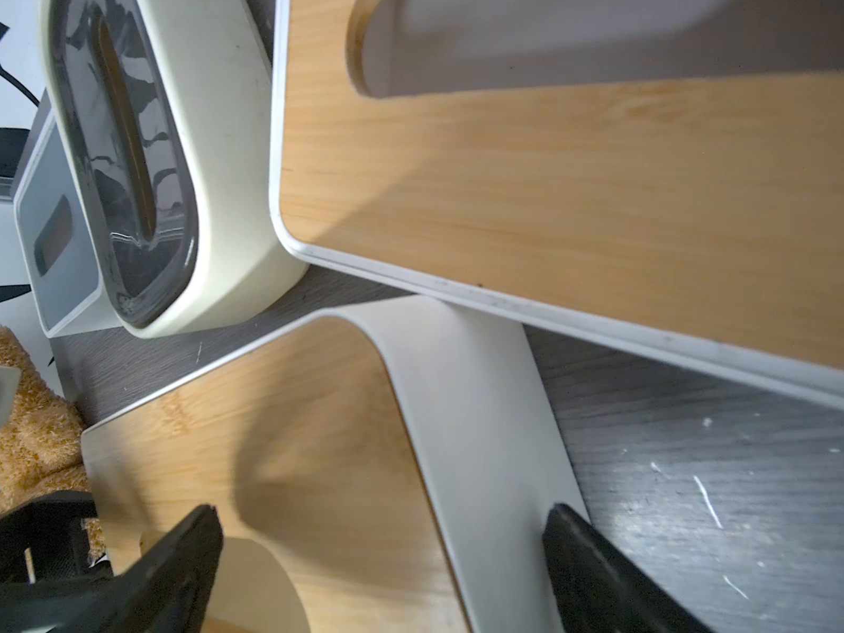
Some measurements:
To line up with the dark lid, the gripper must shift left.
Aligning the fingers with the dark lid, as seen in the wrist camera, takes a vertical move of 9 cm up.
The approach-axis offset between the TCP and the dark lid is 13 cm.
